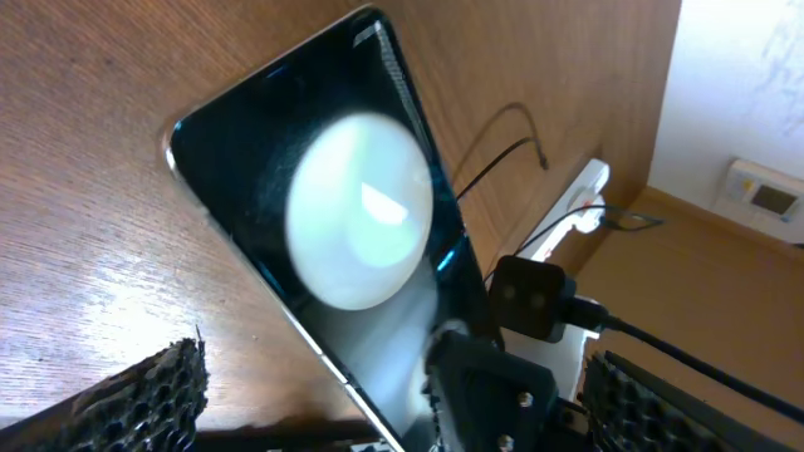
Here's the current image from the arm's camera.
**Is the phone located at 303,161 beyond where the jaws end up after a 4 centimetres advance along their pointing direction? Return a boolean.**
false

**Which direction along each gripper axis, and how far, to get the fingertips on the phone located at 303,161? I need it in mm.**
left 23, then up 43, then forward 24

